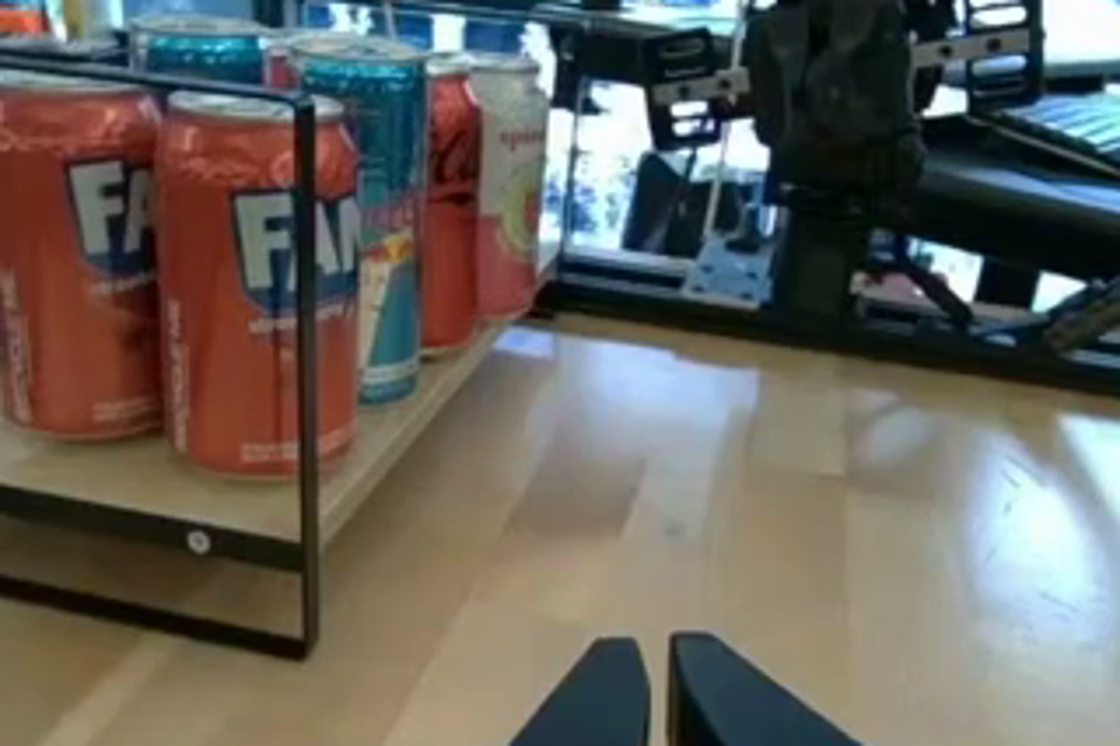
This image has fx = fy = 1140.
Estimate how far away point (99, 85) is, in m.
0.361
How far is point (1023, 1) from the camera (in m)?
0.524
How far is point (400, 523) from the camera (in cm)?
46.3
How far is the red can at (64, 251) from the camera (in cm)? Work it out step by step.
Physical span ~ 11.7 cm
Edges: (64, 78), (64, 436)
Span in the image = 436 - 78 = 358 px
Distance from the camera = focal length * physical span / span in the image = 1140 * 11.7 / 358 = 37.3 cm
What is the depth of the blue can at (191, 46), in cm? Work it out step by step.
Physical span ~ 5.0 cm
Edges: (129, 41), (265, 53)
Span in the image = sqrt((265 - 129)**2 + (53 - 41)**2) = 137 px
Distance from the camera = focal length * physical span / span in the image = 1140 * 5.0 / 137 = 41.6 cm
